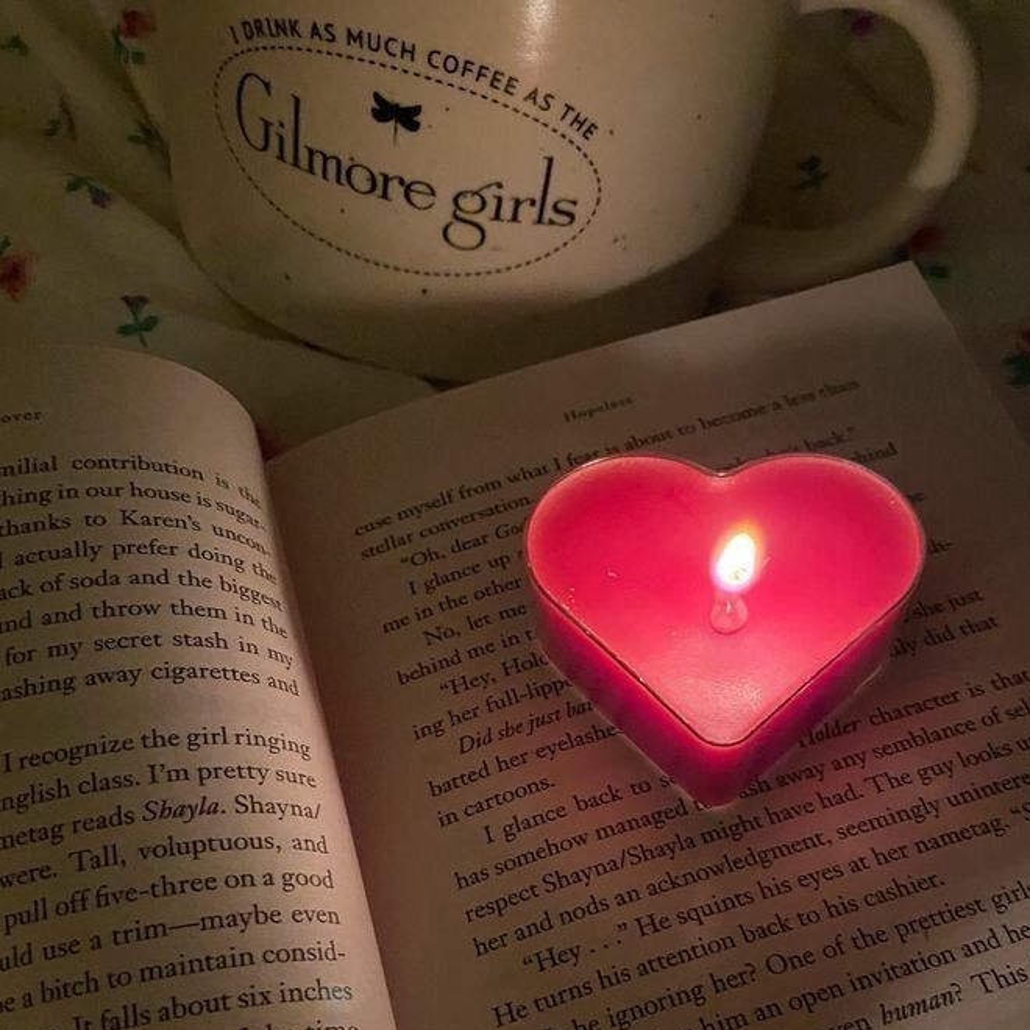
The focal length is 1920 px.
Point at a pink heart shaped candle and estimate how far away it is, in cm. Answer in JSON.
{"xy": [721, 601], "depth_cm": 29.7}
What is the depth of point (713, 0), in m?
0.277
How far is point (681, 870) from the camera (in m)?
0.277
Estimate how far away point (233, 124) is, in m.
0.304
